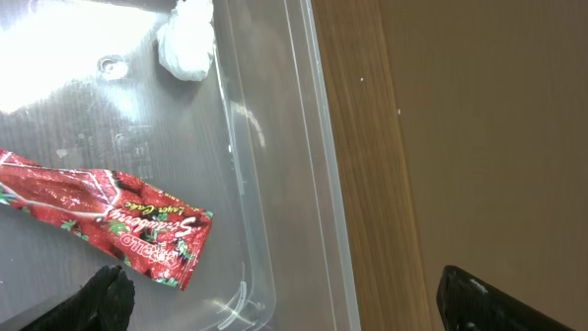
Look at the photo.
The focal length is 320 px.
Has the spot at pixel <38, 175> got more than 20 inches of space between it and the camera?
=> no
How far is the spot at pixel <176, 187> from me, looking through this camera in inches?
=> 9.3 inches
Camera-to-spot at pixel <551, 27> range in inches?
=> 11.1 inches
